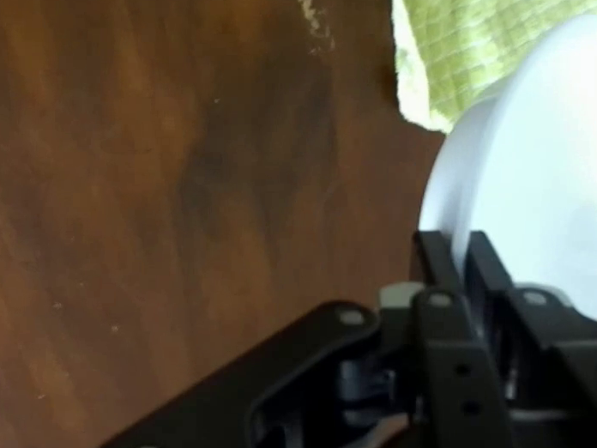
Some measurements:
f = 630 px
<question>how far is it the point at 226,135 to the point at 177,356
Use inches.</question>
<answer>I get 4.5 inches.</answer>
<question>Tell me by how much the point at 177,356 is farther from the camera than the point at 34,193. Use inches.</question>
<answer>The point at 177,356 is farther by 2.8 inches.</answer>
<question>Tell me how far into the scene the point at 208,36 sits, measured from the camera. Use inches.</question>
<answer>Its depth is about 9.9 inches.</answer>
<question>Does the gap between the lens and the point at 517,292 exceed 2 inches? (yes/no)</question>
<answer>yes</answer>
